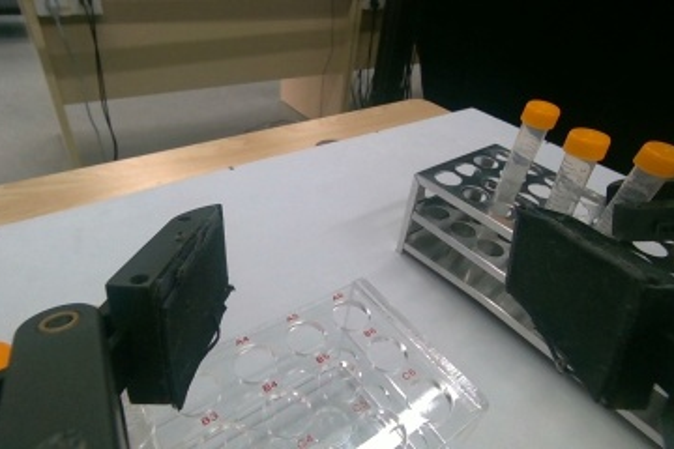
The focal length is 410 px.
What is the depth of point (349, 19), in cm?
164.8
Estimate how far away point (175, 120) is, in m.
2.050
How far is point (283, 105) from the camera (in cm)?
231.8
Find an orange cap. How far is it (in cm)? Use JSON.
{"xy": [659, 158], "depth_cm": 21.4}
